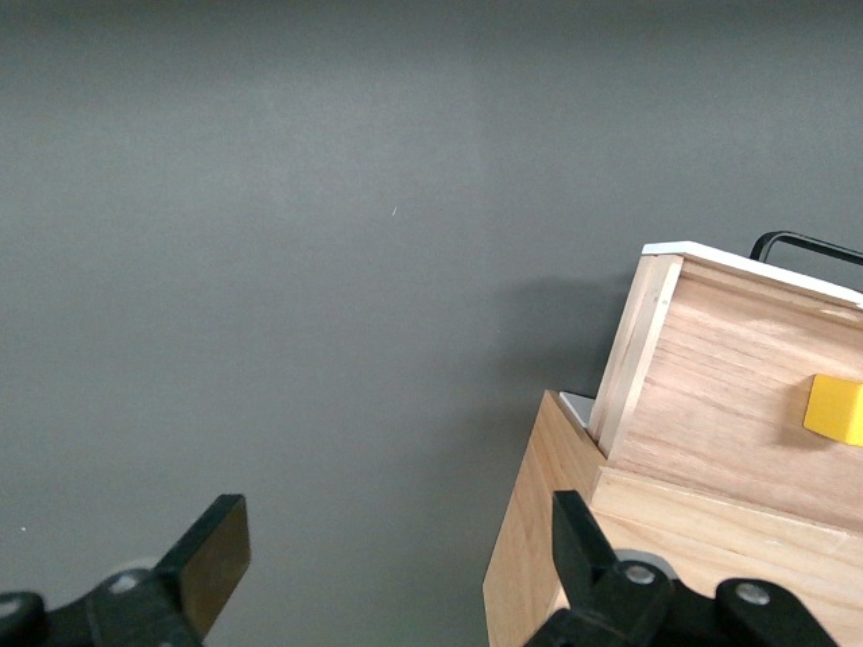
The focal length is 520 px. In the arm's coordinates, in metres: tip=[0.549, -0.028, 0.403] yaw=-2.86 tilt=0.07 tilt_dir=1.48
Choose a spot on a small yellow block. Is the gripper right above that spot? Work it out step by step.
Small yellow block: pixel (834, 411)
Where the gripper would land: (435, 329)
Error right in the image ≈ 0.339 m
Error up in the image ≈ -0.053 m
Image right, in the arm's axes = (cos(yaw), sin(yaw)) = (cos(-2.86), sin(-2.86)) = (-0.961, -0.278)
Image up, in the arm's axes = (-sin(yaw), cos(yaw)) = (0.278, -0.961)
Move = error right × image right + error up × image up = 0.339 × (-0.961, -0.278) + (-0.053) × (0.278, -0.961) = (-0.341, -0.043) m
New position = tip + move = (0.549, -0.028) + (-0.341, -0.043) = (0.208, -0.071) m
Distance to move = √((-0.341)² + (-0.043)²) = 0.344 m
Lined up (within 0.02 m)? 0.344 ≥ 0.02, so no
